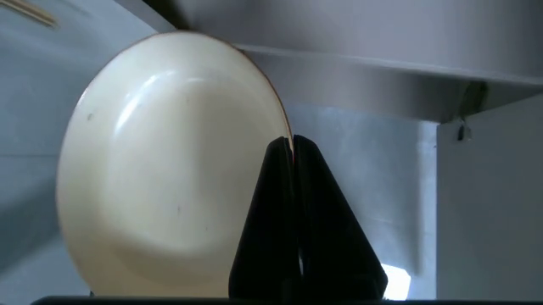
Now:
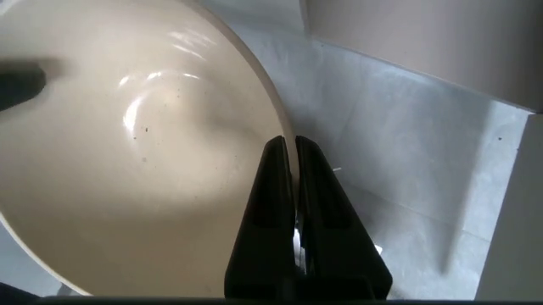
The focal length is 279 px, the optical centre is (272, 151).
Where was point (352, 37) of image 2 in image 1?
[289, 92]
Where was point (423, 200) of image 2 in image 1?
[384, 210]
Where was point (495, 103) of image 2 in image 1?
[421, 122]
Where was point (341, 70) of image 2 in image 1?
[295, 115]
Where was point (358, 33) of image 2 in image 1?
[293, 88]
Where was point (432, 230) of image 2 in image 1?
[398, 236]
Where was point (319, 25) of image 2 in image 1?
hidden
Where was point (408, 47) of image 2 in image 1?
[332, 92]
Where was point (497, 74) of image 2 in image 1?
[403, 101]
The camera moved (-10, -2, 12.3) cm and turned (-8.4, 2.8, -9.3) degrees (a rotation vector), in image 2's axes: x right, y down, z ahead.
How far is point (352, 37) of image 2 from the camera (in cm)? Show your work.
Same point in image 1: (289, 92)
Lens distortion: small
Without the rotation = (289, 92) rotated by (8.4, -2.8, 9.3) degrees = (289, 51)
Shift in x = 289 - 352 = -63 px
Pixels from centre = 289 - 272 = 17 px
Depth = (focal length × move right - pixels from centre × move ahead) / shift = (279 × (-10) - 17 × 12.3) / (-63) = (-2790 - 209.1) / (-63) = -2999.1 / (-63) = 47.6 cm
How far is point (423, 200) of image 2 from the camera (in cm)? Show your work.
Same point in image 1: (384, 210)
Lens distortion: small
Without the rotation = (384, 210) rotated by (8.4, -2.8, 9.3) degrees = (359, 183)
Shift in x = 359 - 423 = -64 px
Pixels from centre = 359 - 272 = 87 px
Depth = (focal length × move right - pixels from centre × move ahead) / shift = (279 × (-10) - 87 × 12.3) / (-64) = (-2790 - 1070.1) / (-64) = -3860.1 / (-64) = 60.3 cm
